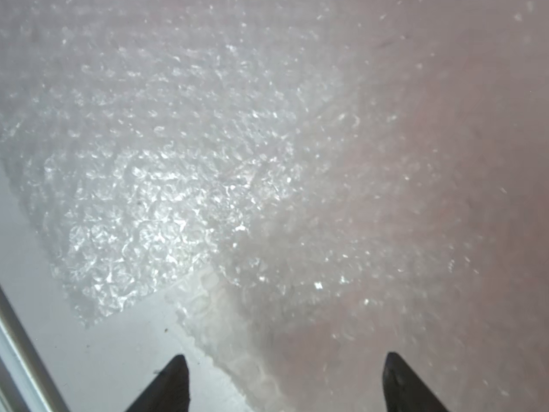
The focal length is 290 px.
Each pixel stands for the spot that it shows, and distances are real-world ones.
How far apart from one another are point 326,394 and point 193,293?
76 millimetres

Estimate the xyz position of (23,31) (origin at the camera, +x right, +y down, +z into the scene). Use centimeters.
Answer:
(-11.6, -7.6, 14.2)

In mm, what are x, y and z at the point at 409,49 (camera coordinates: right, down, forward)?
(63, -67, 130)

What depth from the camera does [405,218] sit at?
132mm

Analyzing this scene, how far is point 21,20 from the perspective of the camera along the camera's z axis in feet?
0.465

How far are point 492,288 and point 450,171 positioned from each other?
0.180 feet

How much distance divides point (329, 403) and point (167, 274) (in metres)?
0.095

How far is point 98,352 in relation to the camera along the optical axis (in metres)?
0.143

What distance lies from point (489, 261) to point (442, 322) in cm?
3.5

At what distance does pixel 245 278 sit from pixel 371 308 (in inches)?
2.38

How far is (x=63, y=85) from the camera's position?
5.54 inches

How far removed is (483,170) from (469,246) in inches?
1.31

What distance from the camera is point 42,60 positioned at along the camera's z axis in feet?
0.464

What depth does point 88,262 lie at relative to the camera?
0.466 ft

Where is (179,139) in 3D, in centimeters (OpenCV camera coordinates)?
(-4.4, -2.9, 13.8)

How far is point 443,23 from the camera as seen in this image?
5.10 inches

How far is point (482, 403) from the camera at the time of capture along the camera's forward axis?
13.1 cm

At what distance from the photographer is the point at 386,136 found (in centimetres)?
13.1
